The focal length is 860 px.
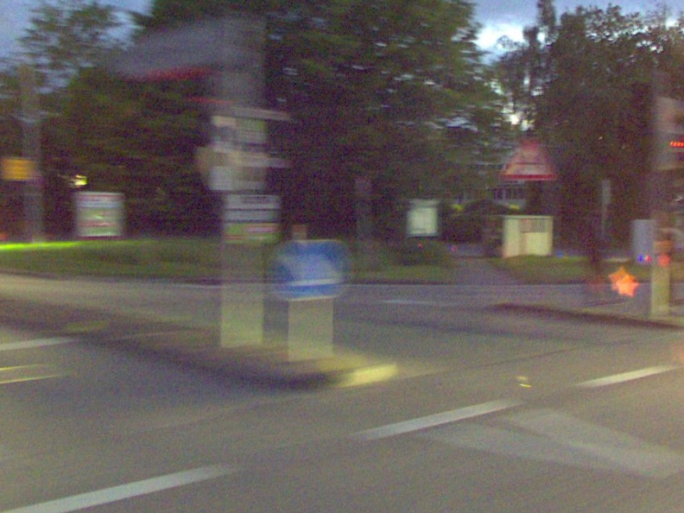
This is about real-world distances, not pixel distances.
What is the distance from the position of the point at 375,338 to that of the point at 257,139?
69.5 feet

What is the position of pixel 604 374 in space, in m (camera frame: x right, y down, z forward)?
(2.69, 1.16, 8.93)

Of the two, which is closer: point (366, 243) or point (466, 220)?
point (366, 243)

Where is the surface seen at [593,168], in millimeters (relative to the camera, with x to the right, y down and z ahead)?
(14581, -4933, 50255)

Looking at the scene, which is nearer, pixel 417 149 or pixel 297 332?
pixel 297 332

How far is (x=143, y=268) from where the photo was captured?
23563mm

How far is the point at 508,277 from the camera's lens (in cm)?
2363

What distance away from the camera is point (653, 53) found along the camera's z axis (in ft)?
201

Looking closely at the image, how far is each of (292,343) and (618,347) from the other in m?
4.18

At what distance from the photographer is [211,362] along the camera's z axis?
353 inches

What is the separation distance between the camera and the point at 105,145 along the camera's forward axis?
28678 millimetres

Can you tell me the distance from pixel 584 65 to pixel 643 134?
24.9 ft

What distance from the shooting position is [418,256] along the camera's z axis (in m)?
29.0

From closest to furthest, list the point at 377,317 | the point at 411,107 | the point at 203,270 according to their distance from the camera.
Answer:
the point at 377,317, the point at 203,270, the point at 411,107

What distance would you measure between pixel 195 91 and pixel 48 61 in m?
17.6

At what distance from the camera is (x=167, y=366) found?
918cm

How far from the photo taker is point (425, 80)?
3615 cm

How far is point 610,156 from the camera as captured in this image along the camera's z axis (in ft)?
172

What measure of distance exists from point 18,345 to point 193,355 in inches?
109

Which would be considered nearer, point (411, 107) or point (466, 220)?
point (411, 107)

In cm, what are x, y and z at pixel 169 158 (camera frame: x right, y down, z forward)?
(-596, -325, 2938)

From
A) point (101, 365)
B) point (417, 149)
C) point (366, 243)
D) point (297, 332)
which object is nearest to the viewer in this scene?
point (101, 365)

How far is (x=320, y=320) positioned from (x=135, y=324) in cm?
314
